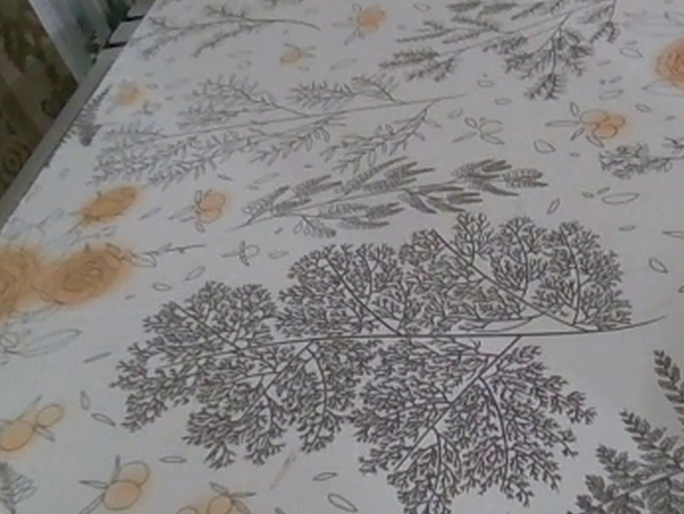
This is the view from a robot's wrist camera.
[request] How far is point x=259, y=224 away from point x=188, y=141? Use meters.
[reply] 0.073 metres
[request] is point x=617, y=368 closer than 0.4 metres to the camera
[reply] Yes
[request] Tell me if point x=26, y=137 is nearer to the camera than 0.23 metres.
[reply] No
